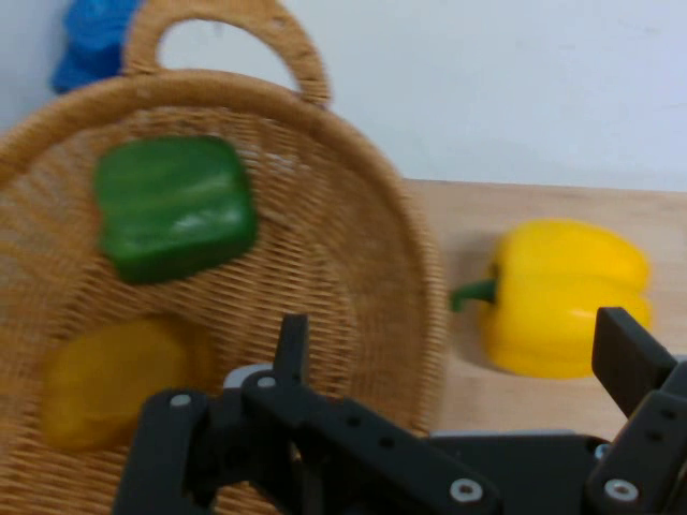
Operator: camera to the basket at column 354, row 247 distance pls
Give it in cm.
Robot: 36.3 centimetres.
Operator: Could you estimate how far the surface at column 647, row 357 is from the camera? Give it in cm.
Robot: 15.0 centimetres.
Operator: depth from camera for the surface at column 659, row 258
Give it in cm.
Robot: 36.8 centimetres.
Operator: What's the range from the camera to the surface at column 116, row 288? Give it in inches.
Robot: 14.7 inches.
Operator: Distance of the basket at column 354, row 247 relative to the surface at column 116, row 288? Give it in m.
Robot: 0.139 metres.
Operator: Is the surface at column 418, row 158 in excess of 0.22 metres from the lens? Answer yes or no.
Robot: Yes.
